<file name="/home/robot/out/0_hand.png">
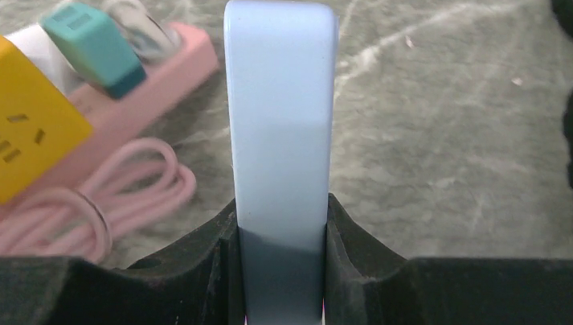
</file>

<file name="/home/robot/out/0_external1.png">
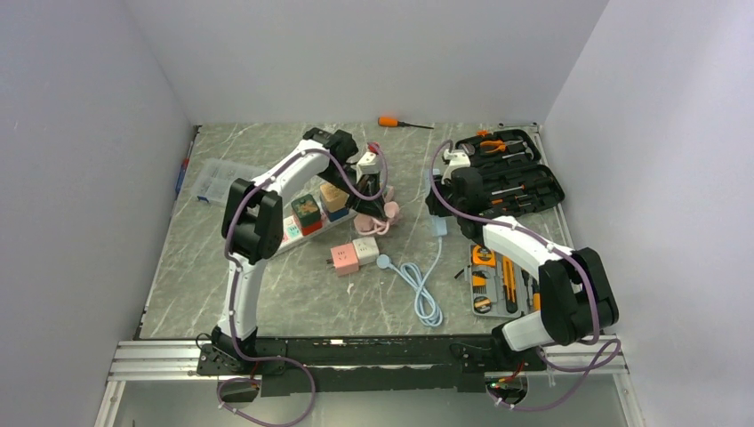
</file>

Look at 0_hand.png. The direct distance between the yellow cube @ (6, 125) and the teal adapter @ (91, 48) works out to 0.055 m.
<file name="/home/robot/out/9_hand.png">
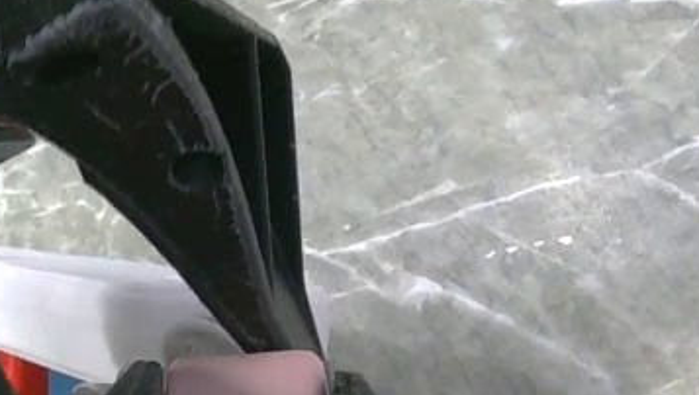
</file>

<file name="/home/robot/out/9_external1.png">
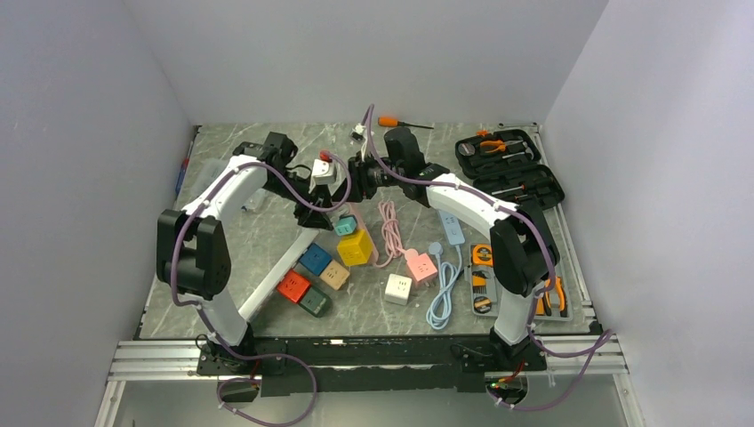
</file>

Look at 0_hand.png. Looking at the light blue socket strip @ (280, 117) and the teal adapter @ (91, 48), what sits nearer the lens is the light blue socket strip.
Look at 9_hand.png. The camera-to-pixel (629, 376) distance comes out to 0.298 m.
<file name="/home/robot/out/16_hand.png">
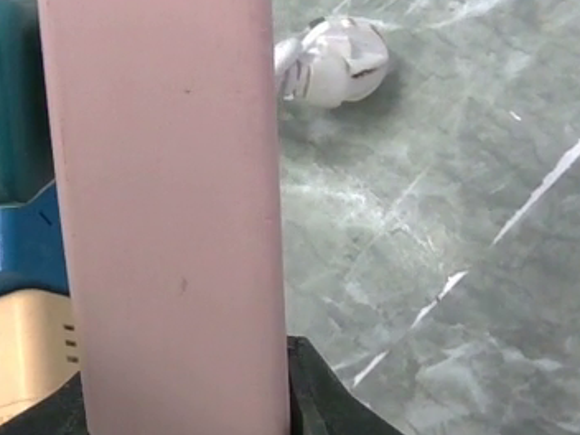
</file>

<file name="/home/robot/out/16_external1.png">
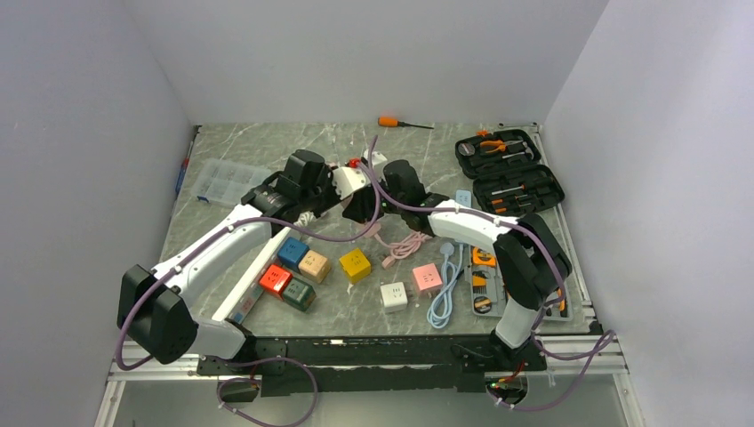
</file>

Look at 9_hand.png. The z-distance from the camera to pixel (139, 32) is 0.095 m.
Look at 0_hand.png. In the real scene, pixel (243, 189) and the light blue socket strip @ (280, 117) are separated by 0.024 m, point to point.
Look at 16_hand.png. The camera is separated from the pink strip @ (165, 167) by 0.083 m.
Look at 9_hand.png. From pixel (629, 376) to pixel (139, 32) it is 0.250 m.
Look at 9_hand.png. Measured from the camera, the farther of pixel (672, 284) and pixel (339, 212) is pixel (339, 212).
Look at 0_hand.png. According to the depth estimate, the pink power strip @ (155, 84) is 0.226 m from the camera.
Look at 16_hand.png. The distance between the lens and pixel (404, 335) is 0.260 m.
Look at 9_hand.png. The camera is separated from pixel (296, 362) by 0.136 m.
